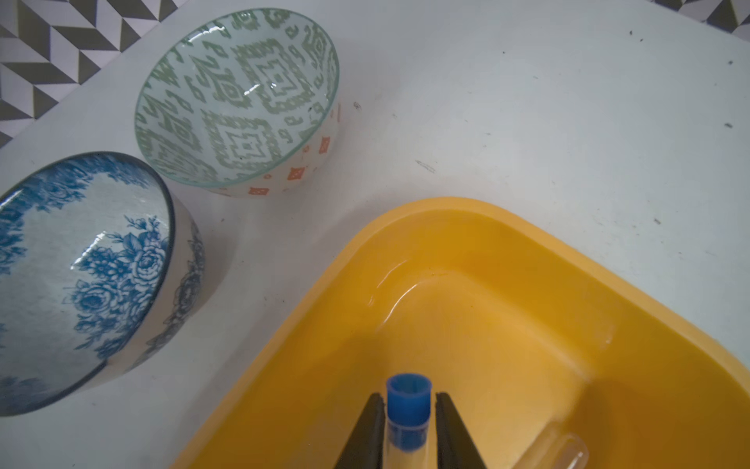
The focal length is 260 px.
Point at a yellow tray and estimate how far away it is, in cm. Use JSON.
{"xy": [451, 295], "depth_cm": 15.0}
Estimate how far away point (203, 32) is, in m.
0.165
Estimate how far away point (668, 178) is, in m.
0.165
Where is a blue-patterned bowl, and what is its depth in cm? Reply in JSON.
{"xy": [102, 245], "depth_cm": 16.5}
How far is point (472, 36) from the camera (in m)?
0.213
